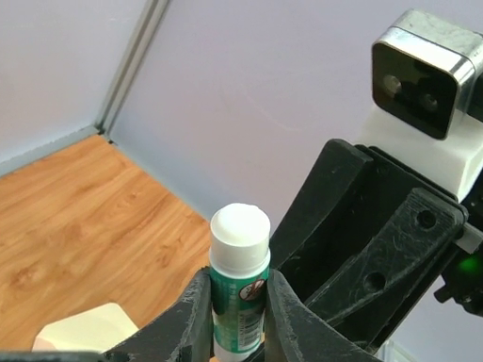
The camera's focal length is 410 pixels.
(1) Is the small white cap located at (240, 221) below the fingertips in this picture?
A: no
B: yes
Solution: A
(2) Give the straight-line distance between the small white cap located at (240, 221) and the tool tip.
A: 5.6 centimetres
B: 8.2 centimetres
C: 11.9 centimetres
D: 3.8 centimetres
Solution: D
